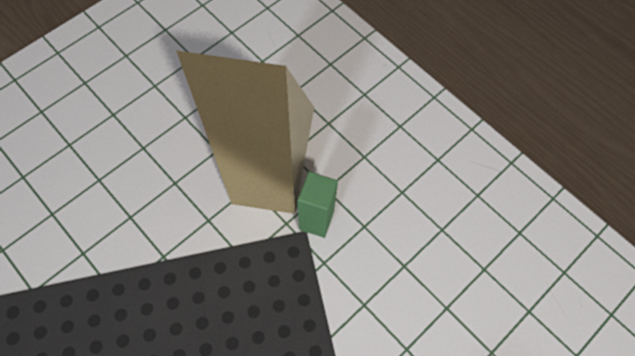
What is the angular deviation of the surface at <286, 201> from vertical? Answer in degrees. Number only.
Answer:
0
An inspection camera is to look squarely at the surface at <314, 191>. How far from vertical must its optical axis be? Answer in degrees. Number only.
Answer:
0
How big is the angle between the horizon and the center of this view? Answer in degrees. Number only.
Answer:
66
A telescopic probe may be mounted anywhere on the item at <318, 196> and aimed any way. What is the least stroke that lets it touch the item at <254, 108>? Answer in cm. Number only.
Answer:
0.7
